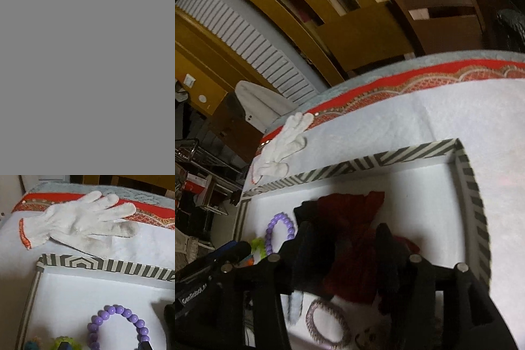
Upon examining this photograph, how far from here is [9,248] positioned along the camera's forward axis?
0.797 feet

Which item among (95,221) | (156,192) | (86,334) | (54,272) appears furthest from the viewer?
(156,192)

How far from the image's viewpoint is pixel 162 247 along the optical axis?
26.1 cm

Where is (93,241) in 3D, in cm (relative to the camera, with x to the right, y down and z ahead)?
(0.7, -3.0, 24.8)

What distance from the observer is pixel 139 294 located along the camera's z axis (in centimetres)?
20.1

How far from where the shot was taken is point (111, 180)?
80.1 cm

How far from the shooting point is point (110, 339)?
0.546 ft

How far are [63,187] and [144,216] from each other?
179 mm

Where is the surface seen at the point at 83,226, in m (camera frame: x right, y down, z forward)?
(-0.006, -0.054, 0.264)

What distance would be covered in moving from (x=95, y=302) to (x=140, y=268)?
6.2 cm

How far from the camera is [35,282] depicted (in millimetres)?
171

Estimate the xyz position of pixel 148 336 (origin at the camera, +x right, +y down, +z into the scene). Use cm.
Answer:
(6.5, 7.7, 16.9)

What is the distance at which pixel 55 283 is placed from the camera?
205 mm

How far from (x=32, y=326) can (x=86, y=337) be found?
0.187 ft

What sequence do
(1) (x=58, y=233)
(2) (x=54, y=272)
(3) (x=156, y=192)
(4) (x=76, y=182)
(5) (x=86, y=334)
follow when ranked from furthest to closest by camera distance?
1. (4) (x=76, y=182)
2. (3) (x=156, y=192)
3. (1) (x=58, y=233)
4. (2) (x=54, y=272)
5. (5) (x=86, y=334)

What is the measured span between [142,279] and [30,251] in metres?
0.15

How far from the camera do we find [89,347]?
16.0 centimetres

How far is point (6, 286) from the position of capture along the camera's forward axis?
20.4 cm

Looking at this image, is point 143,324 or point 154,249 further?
point 154,249

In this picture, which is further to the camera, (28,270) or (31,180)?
(31,180)

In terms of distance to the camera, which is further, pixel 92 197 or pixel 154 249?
pixel 92 197

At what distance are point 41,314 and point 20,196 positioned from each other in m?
0.66

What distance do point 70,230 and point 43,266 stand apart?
87 mm
